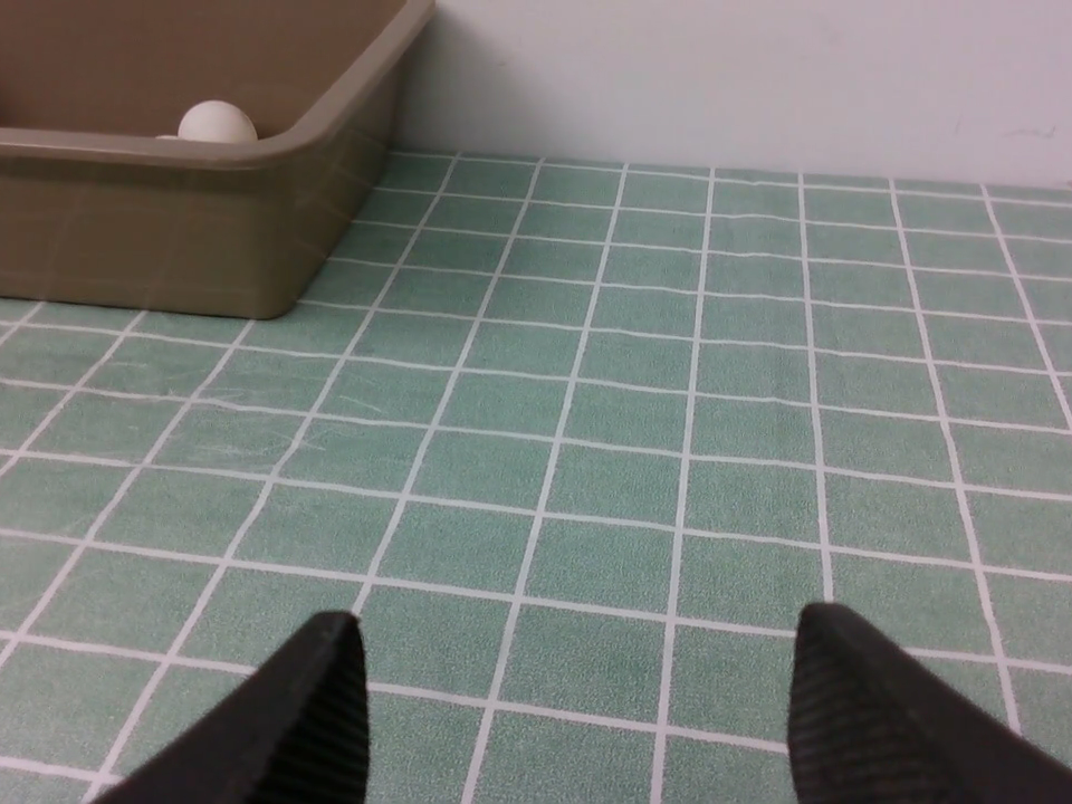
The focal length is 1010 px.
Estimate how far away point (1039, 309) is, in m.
0.459
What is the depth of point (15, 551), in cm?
33.2
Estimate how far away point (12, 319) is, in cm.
44.3
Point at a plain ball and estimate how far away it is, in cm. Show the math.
Position in the image: (216, 121)
Edges: (182, 119), (252, 124)
Span in pixels = √((252 - 182)² + (124 - 119)²) = 70 px
Actual span ≈ 3.5 cm
Depth = focal length × actual span / span in pixels = 1010 × 3.5 / 70 = 50.5 cm
